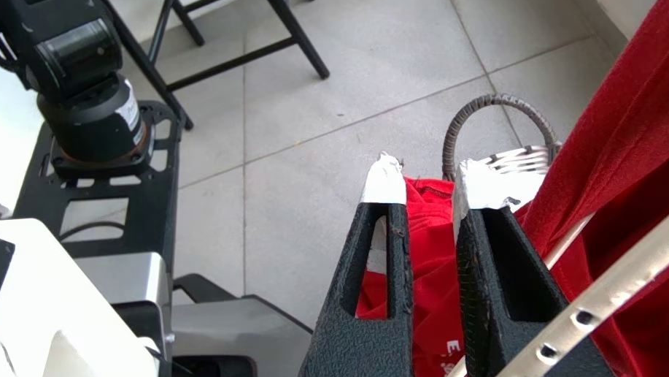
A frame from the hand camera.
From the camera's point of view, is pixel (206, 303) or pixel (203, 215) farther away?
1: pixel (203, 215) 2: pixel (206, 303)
1

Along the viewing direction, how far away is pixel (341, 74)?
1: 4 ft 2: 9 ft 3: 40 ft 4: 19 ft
1

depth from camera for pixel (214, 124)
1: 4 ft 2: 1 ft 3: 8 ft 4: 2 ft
1

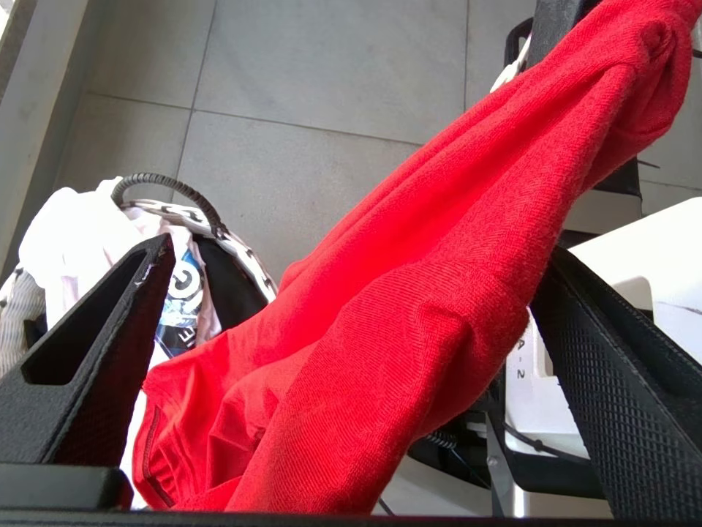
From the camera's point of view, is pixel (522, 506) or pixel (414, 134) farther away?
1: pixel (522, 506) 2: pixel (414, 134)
2

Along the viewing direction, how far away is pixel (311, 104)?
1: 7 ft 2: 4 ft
2

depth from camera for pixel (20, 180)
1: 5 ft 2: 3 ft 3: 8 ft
2

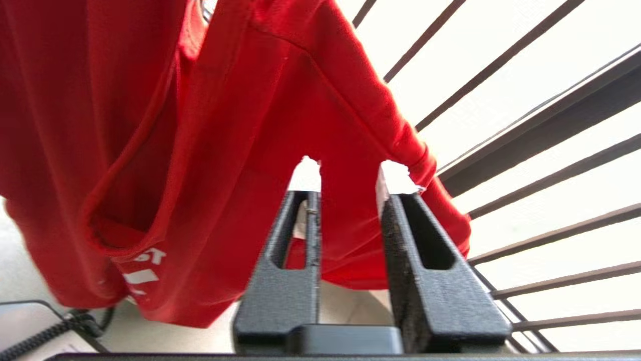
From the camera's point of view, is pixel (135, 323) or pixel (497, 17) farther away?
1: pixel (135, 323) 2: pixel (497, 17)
1

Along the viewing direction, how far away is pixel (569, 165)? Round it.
2 ft

